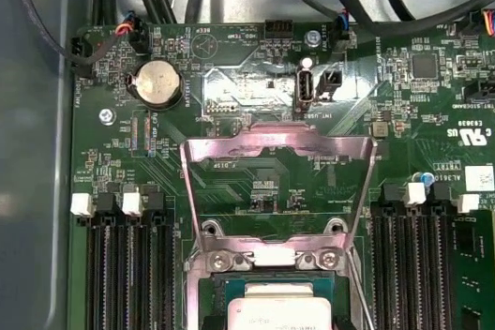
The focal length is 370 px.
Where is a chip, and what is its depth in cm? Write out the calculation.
Position in the image: (425, 61)
Opposite edges: (412, 66), (437, 66)
Span in pixels = 437 - 412 = 25 px
True span ~ 1.2 cm
Depth = focal length * true span / span in pixels = 370 * 1.2 / 25 = 17.8 cm
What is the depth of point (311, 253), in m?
0.16
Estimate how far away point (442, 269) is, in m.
0.16
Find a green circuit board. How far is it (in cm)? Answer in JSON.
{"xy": [400, 96], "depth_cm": 17.1}
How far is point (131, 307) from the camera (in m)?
0.16
